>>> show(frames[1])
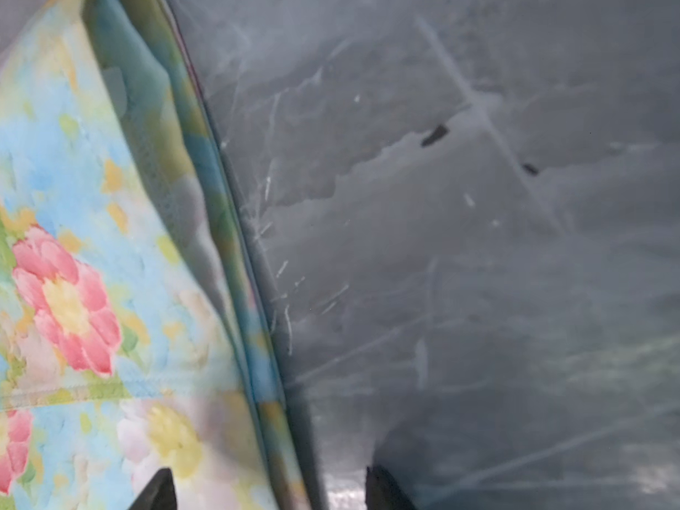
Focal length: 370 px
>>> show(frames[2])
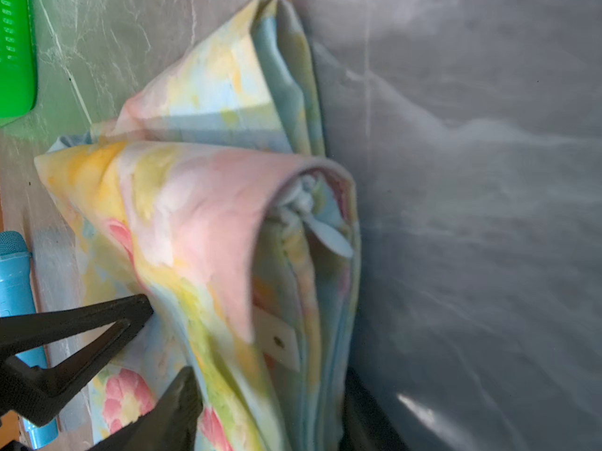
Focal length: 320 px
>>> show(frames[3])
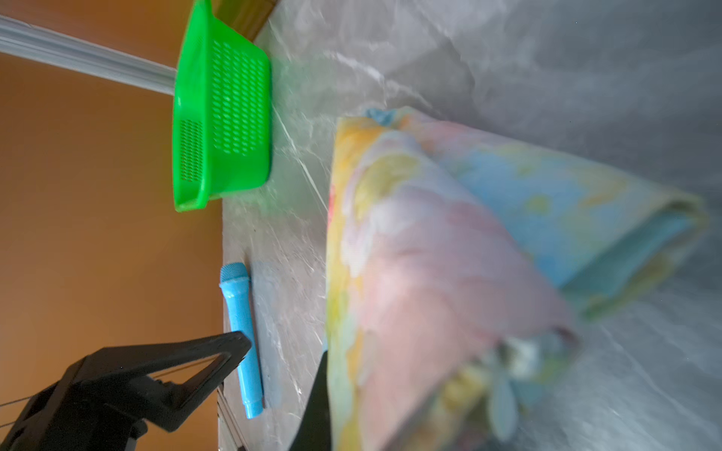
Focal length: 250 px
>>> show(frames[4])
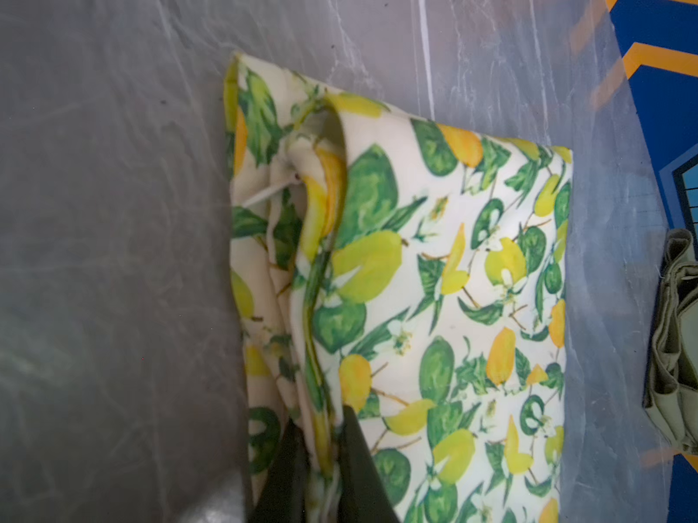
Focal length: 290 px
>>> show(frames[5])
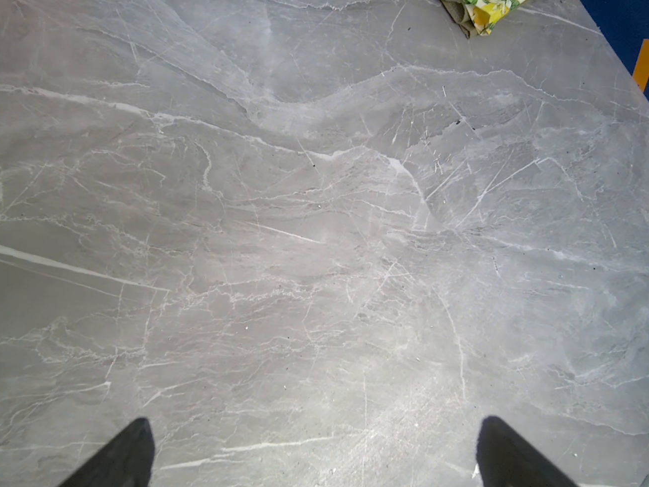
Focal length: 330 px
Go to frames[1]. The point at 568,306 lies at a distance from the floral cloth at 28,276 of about 15.8 centimeters.
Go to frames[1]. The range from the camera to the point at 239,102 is 10.0 centimeters.
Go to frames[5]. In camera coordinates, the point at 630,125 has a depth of 42.3 centimeters.
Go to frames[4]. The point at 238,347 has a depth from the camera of 8.9 centimeters.
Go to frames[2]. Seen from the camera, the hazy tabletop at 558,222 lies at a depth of 6.8 centimeters.
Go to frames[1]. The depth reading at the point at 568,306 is 8.4 centimeters.
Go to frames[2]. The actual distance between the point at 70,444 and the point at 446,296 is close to 43.6 centimeters.
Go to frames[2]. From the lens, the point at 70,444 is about 33.4 centimeters away.
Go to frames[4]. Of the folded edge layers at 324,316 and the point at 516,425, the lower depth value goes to the folded edge layers at 324,316.
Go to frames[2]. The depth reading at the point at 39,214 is 32.4 centimeters.
